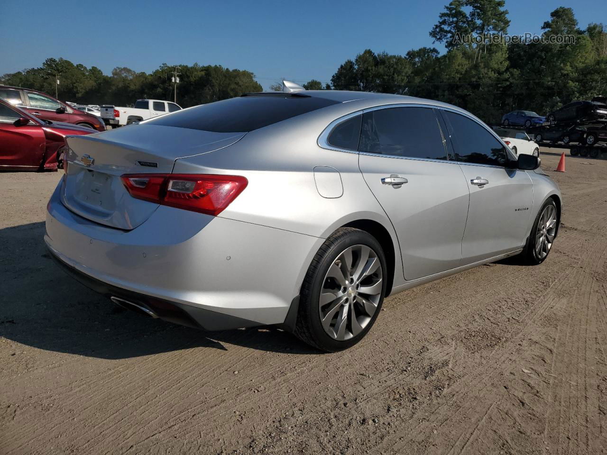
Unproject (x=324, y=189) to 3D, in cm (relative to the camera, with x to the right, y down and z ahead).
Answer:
(12, -22, 284)

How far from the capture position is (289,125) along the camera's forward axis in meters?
2.98

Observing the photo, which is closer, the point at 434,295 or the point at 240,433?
the point at 240,433

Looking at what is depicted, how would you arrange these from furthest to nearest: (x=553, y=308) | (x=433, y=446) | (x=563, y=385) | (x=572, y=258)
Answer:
(x=572, y=258) → (x=553, y=308) → (x=563, y=385) → (x=433, y=446)

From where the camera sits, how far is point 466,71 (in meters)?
65.5

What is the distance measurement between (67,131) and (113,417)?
26.6 feet

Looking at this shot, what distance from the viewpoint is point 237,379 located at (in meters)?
2.78

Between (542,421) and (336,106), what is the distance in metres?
2.21

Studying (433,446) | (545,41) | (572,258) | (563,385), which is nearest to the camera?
(433,446)

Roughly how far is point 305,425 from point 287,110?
1.94 m

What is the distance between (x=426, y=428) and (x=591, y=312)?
2463 mm

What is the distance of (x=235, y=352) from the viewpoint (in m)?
3.10

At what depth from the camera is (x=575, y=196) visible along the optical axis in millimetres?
11516

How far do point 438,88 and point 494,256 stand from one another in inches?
2681

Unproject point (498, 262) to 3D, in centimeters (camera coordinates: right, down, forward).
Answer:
(218, 39, 550)

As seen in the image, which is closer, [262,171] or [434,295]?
[262,171]

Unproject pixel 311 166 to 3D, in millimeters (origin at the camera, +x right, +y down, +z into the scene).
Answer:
(45, -354, 2836)

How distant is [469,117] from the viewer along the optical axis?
4.41 meters

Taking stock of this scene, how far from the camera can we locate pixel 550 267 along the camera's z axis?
540 centimetres

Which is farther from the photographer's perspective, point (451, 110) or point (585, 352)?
point (451, 110)

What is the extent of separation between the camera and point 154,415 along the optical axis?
7.91 feet

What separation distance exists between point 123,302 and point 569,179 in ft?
51.9

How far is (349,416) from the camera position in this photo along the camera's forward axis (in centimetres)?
248
